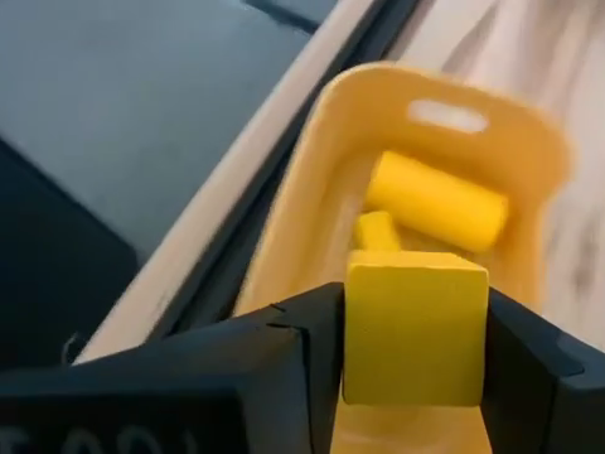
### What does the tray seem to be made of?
The tray seems to be made of plastic.

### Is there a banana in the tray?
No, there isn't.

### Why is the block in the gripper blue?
The block in the gripper is actually yellow, not blue.

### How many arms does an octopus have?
Eight arms.

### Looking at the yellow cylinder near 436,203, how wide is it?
1 in

